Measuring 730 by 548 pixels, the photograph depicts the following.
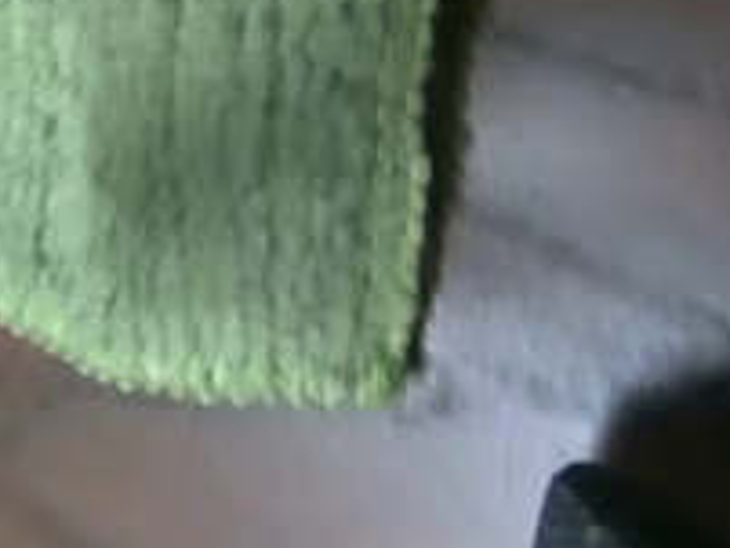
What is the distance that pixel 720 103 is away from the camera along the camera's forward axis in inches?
3.52

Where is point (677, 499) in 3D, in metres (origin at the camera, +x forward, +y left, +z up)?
(0.103, -0.023, -0.017)

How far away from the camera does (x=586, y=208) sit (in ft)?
0.318

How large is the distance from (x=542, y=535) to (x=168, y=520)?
48 millimetres

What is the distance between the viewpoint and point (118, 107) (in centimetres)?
11.6

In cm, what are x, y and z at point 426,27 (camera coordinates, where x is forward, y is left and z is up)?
(9.8, -0.5, 2.0)

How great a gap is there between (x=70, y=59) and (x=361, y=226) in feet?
0.116

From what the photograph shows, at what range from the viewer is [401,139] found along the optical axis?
0.337 ft

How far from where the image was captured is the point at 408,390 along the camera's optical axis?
11.2 centimetres

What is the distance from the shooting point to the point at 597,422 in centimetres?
10.4

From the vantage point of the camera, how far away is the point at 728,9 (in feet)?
0.285

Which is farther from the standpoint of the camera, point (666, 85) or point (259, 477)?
point (259, 477)

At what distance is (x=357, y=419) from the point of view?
11.6 centimetres

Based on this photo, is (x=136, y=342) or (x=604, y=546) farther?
(x=136, y=342)

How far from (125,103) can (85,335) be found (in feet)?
0.092

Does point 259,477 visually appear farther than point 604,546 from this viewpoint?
Yes

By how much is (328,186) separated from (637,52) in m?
0.029

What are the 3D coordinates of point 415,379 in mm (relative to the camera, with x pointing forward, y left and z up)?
(111, -4, -9)

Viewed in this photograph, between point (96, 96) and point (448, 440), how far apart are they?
1.86 inches

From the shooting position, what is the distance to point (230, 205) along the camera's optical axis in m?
0.114
